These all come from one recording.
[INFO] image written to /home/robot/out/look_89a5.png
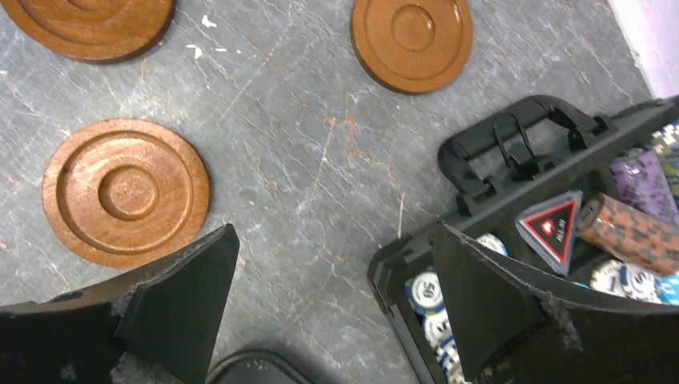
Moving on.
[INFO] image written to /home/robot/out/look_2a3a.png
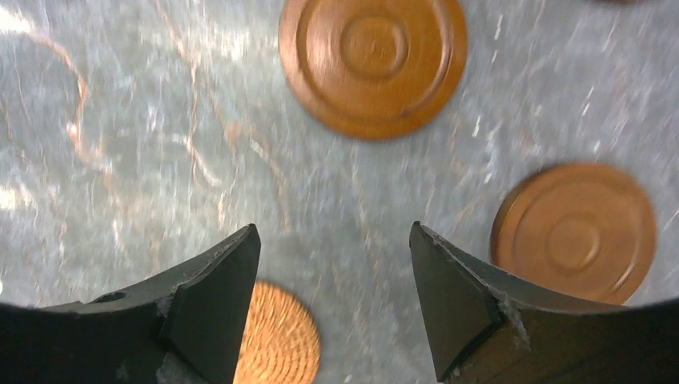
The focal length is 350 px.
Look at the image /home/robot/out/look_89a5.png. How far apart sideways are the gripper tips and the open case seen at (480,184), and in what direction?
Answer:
right by 11.5 cm
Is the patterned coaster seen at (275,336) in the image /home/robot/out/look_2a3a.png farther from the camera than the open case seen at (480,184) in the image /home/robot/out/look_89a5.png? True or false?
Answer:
false
